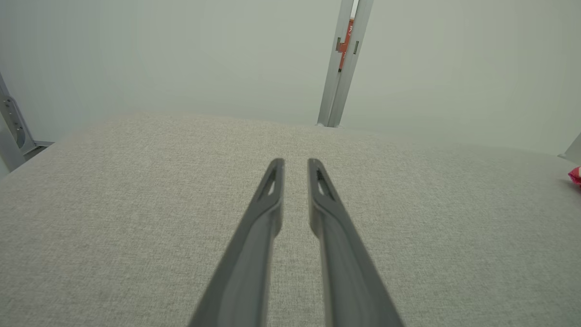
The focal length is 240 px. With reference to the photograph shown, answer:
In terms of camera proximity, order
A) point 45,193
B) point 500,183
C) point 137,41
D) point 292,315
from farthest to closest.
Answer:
point 137,41 → point 500,183 → point 45,193 → point 292,315

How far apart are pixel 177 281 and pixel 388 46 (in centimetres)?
72.3

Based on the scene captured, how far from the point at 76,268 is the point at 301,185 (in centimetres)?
21.9

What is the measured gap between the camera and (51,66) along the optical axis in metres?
0.639

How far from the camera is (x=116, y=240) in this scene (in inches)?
8.00

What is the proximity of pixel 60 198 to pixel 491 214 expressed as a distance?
489 mm

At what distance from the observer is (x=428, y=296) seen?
0.199 m

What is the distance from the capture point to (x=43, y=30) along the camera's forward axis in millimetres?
584

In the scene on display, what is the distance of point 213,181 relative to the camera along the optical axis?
276 millimetres

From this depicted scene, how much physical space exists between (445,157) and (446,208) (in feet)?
0.505

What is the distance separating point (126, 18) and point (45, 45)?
0.856ft

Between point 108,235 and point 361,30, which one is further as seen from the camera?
point 361,30

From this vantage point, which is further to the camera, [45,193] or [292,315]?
[45,193]

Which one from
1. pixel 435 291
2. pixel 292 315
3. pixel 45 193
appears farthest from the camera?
pixel 45 193

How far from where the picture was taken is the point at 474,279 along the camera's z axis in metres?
0.215

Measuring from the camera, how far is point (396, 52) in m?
0.656

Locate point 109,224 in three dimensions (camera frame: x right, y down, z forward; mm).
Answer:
(-167, 57, 215)

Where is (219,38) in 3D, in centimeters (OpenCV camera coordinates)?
(-19.1, -34.0, 62.3)

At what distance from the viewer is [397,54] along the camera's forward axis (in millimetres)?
660

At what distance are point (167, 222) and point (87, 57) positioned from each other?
713mm

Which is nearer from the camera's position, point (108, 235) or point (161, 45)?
point (108, 235)

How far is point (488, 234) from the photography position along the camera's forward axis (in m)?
0.260

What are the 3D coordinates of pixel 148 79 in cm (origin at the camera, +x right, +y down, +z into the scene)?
(-41.8, -24.7, 67.8)
